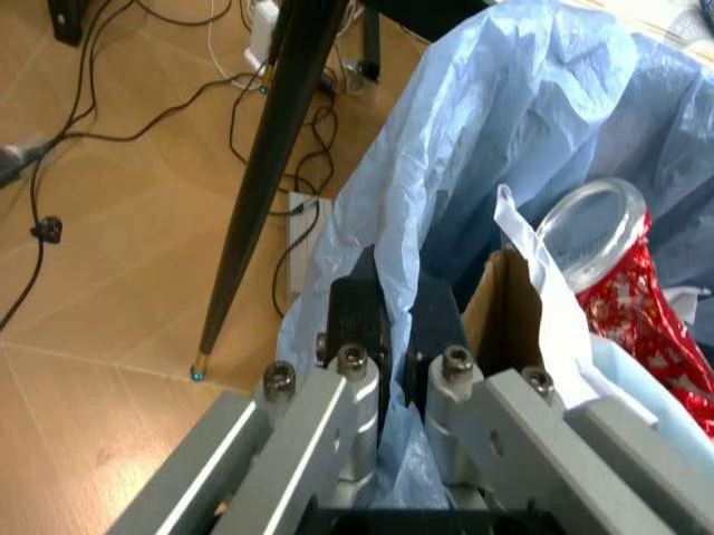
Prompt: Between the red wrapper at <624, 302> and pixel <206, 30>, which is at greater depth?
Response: pixel <206, 30>

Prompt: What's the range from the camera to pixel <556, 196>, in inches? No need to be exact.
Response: 6

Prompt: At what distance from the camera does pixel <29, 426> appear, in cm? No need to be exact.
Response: 65

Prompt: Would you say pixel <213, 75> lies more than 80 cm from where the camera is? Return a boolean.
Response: true

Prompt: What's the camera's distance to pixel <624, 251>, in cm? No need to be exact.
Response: 14

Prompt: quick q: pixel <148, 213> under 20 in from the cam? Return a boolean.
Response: false

